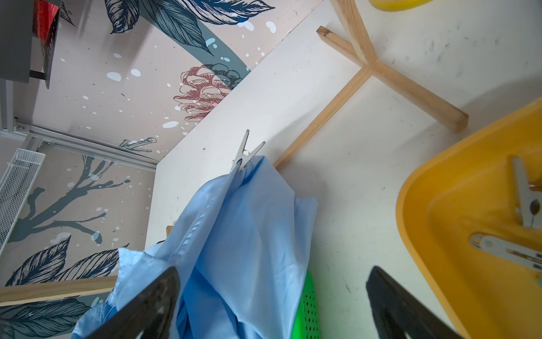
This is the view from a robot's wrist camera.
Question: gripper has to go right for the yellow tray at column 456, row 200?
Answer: yes

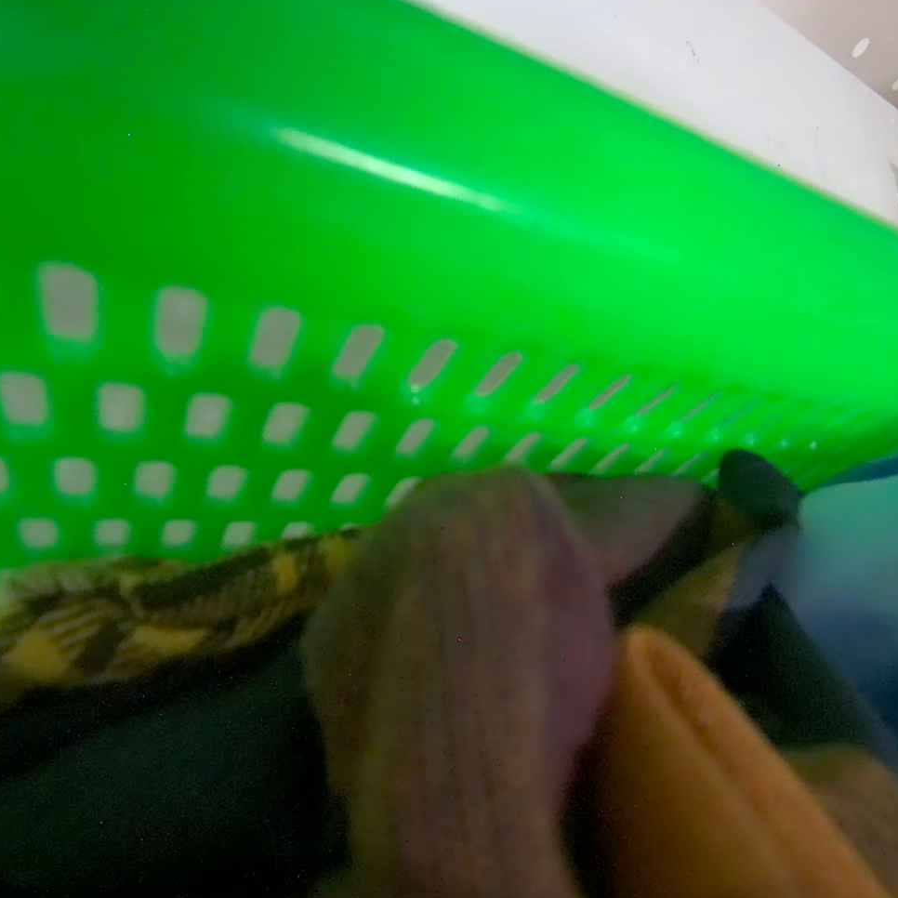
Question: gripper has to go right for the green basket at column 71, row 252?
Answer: no

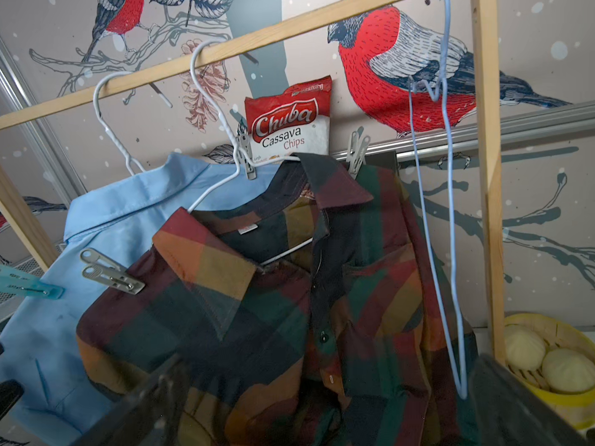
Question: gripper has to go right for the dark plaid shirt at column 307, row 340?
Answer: no

